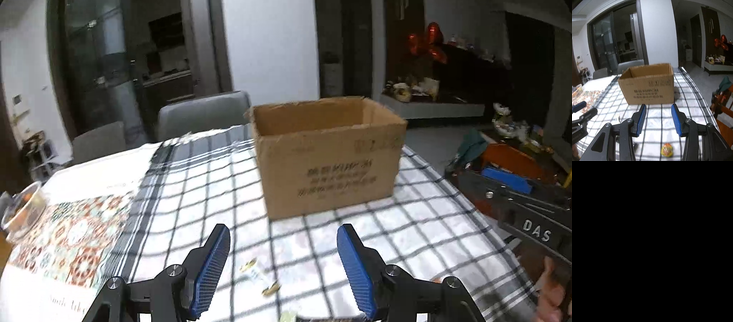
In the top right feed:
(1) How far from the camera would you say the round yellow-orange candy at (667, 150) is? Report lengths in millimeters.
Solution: The camera is 148 mm from the round yellow-orange candy at (667, 150).
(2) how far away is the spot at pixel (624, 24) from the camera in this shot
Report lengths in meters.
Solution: Around 2.780 m.
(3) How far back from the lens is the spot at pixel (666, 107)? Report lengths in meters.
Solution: Its depth is about 0.323 m.
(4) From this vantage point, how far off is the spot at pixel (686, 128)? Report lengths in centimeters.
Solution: 6.3 cm or so.
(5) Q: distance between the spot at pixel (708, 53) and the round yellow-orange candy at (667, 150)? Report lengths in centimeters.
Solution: Around 265.1 cm.
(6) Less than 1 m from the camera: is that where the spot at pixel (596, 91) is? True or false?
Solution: true
